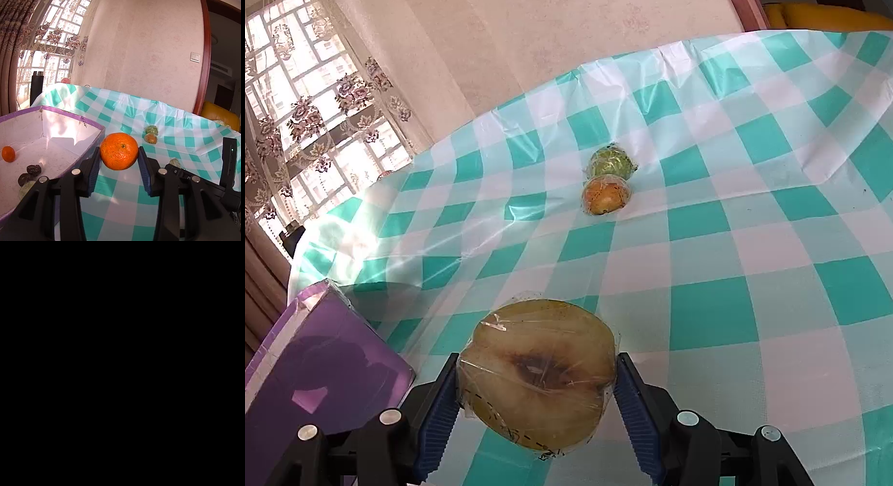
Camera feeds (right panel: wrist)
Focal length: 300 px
Width-wise, the plastic-wrapped halved yellow-brown fruit at [537, 376] comes in at 6.0 centimetres.
The real-world distance between the plastic-wrapped halved yellow-brown fruit at [537, 376] and the box at [320, 366] is approximately 18.9 centimetres.
Relative to the camera, the plastic-wrapped halved yellow-brown fruit at [537, 376] sits at a depth of 10.6 centimetres.
